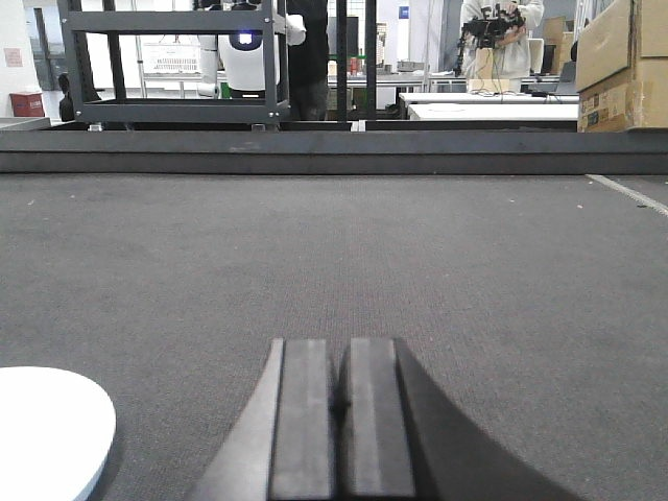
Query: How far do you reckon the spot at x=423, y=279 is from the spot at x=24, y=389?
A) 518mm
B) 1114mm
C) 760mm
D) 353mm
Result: D
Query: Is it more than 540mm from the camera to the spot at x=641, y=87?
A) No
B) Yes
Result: B
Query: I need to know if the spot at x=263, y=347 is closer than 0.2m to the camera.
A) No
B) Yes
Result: A
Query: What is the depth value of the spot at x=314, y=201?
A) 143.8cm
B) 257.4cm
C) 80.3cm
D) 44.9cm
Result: C
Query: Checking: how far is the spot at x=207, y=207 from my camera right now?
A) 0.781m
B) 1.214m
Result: A
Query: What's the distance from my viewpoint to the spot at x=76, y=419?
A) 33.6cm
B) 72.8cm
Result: A
